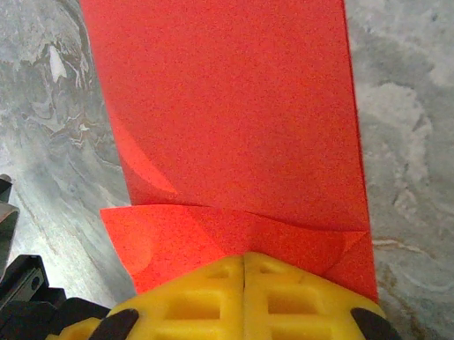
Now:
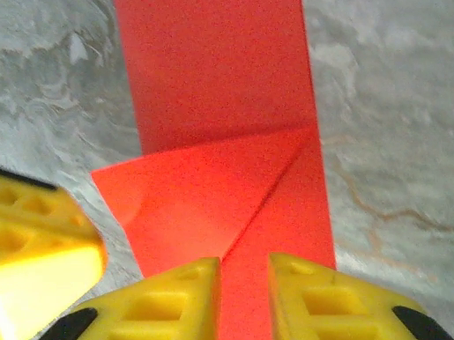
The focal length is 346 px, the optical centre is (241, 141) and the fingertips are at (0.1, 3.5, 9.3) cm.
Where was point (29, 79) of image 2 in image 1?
[22, 95]
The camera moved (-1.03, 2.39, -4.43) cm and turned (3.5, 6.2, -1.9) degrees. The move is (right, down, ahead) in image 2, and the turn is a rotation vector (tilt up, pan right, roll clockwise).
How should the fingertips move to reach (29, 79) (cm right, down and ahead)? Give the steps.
Same point in image 1: (22, 95)
Lens distortion: small
Corrected for the turn = (22, 95) rotated by (-3.5, -6.2, 1.9) degrees = (-31, 105)
Disparity in x = -31 - 29 = -60 px
Pixels from centre = -31 - 241 = -272 px
Depth = (focal length × move right - pixels from centre × move ahead) / disparity = (346 × (-1.03) - (-272) × (-4.43)) / (-60) = (-356.38 - 1204.96) / (-60) = -1561.34 / (-60) = 26.0 cm
Right of the camera ≈ -16.1 cm
Down from the camera ≈ -4.7 cm
Offset = (right, down, depth) - fingertips = (-16.1, -4.7, 26.0) - (0.1, 3.5, 9.3) = (-16.2, -8.2, 16.7) cm
Between the fingers? no
